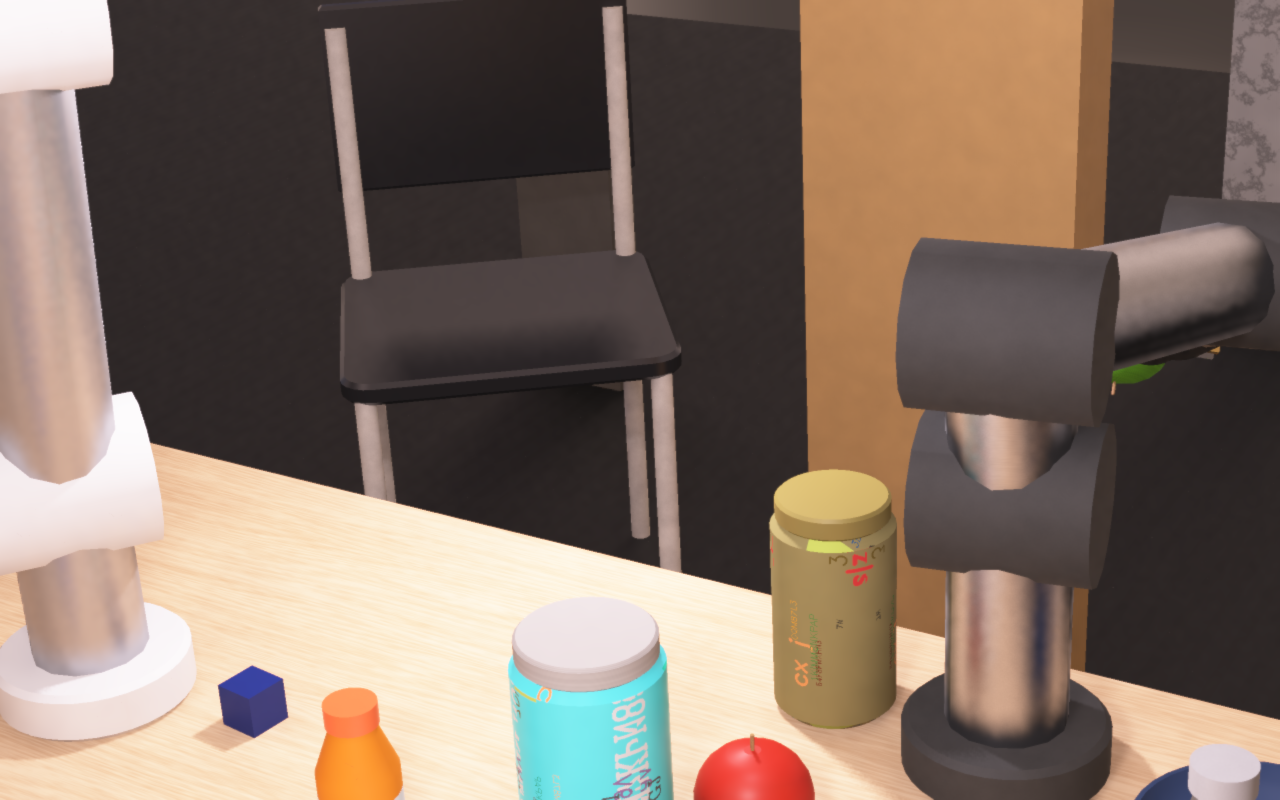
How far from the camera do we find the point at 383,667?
1.429m

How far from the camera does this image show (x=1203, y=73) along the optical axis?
539.1 centimetres

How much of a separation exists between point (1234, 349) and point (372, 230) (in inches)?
73.02

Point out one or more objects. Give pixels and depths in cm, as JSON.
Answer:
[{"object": "cube", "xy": [253, 701], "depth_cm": 134.9}, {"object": "bottle", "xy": [356, 751], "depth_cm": 113.0}]

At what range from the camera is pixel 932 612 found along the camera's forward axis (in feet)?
8.116

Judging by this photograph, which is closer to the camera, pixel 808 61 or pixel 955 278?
pixel 955 278

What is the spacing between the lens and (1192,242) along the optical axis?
1274 mm

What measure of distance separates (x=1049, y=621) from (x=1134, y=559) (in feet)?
6.411

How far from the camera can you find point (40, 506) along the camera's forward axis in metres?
1.305

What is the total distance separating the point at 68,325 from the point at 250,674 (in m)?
0.270

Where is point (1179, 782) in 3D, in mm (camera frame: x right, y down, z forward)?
(309, 219, 1213)

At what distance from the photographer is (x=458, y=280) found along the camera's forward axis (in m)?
2.990

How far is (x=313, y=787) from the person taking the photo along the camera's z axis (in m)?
1.303

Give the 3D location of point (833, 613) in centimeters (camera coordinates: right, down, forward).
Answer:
(11.8, 13.0, 129.3)

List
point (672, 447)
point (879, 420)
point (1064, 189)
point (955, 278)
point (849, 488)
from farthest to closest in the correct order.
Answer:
point (672, 447), point (879, 420), point (1064, 189), point (849, 488), point (955, 278)

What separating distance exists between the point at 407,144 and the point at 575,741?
192.1 centimetres

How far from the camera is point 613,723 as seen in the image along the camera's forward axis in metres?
1.133

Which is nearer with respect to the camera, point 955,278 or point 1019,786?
point 955,278
